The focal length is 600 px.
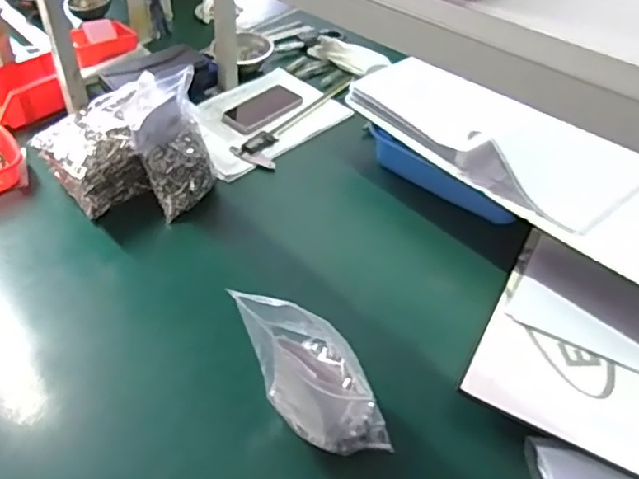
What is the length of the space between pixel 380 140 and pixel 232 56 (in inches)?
13.99

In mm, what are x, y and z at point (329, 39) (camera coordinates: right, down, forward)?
(13, -435, 1314)

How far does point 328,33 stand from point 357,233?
22.70 inches

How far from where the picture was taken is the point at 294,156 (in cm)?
108.6

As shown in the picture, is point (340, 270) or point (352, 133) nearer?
point (340, 270)

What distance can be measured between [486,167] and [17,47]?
1040mm

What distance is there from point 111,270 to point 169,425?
279 mm

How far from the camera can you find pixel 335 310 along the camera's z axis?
2.807 ft

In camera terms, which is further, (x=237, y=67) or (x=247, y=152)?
(x=237, y=67)

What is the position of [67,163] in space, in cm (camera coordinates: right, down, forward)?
(-38.5, -11.6, 85.8)

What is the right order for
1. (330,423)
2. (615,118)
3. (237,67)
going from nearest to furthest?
1. (615,118)
2. (330,423)
3. (237,67)

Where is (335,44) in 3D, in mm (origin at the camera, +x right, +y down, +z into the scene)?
(25, -423, 1314)

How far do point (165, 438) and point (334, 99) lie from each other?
0.761 m

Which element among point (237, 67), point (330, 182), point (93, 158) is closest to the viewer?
point (93, 158)

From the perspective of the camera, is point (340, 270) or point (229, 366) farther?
point (340, 270)

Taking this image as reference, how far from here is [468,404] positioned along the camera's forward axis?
0.753 metres

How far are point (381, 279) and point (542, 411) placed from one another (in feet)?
0.916

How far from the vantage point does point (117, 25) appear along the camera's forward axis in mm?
1299

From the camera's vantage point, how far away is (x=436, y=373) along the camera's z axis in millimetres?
789

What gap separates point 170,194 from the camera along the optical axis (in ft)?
3.038

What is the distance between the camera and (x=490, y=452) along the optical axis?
0.710 m

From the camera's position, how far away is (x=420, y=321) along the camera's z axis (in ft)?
2.831

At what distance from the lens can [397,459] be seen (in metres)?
0.699
